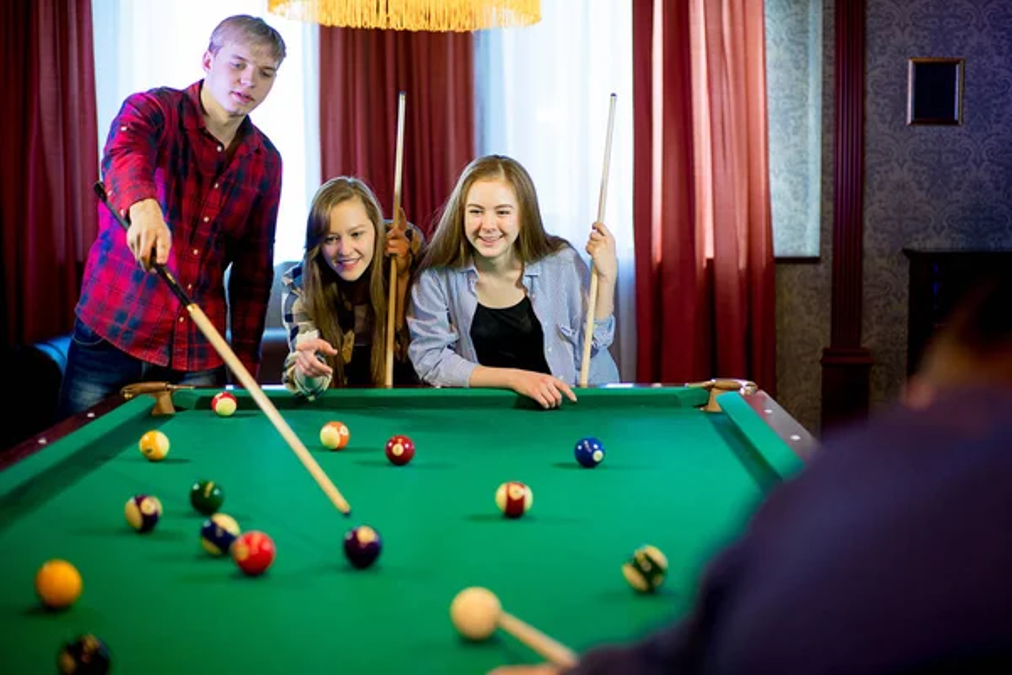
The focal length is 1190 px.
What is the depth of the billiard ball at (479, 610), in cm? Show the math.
Opposite edges: (476, 586), (476, 640)
Physical span ≈ 5.7 cm
Span in pixels = 640 - 586 = 54 px
Depth = focal length · physical span / span in pixels = 1190 · 5.7 / 54 = 125.6 cm
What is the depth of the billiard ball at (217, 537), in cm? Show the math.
Opposite edges: (219, 512), (219, 556)
Physical span ≈ 5.7 cm
Span in pixels = 556 - 512 = 44 px
Depth = focal length · physical span / span in pixels = 1190 · 5.7 / 44 = 154.2 cm
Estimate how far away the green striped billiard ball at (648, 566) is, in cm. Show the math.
Opposite edges: (661, 551), (631, 587)
Physical span ≈ 5.5 cm
Span in pixels = √((661 - 631)² + (587 - 551)²) = 47 px
Depth = focal length · physical span / span in pixels = 1190 · 5.5 / 47 = 139.3 cm
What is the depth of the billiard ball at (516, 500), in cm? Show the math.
Opposite edges: (495, 499), (533, 499)
Physical span ≈ 5.5 cm
Span in pixels = 533 - 495 = 38 px
Depth = focal length · physical span / span in pixels = 1190 · 5.5 / 38 = 172.2 cm
